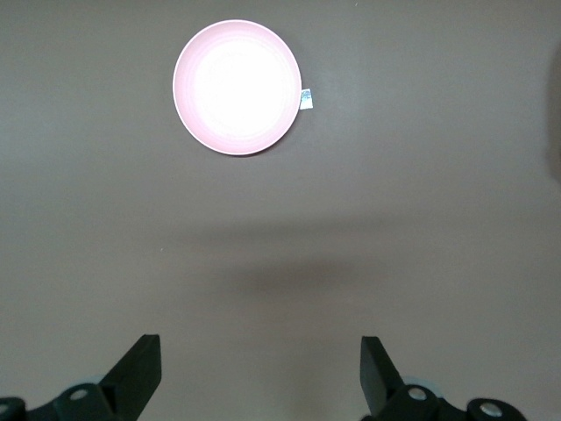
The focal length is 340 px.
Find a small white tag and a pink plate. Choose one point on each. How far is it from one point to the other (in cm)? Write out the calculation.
Small white tag: at (306, 97), depth: about 53.7 cm
Pink plate: at (239, 86), depth: about 53.3 cm
Gap in the image plane: about 10.6 cm
Depth gap = 53.7 - 53.3 = 0.4 cm
Distance = sqrt(gap in the image plane^2 + depth gap^2) = sqrt(10.6^2 + 0.4^2) = 10.6 cm
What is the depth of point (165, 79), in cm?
53.8
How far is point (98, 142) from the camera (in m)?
0.560
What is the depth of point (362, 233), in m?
0.573
